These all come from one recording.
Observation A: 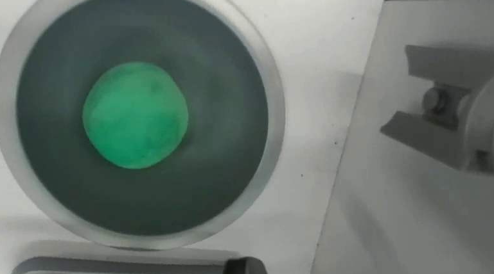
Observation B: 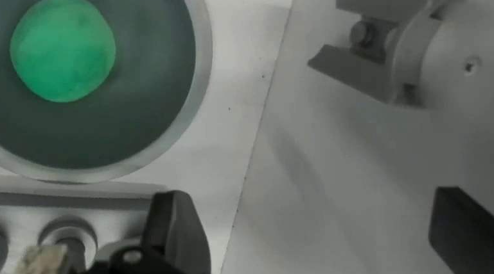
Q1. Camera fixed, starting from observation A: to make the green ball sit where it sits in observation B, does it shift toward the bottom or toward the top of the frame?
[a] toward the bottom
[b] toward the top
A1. b

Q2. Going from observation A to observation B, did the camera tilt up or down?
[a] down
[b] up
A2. a

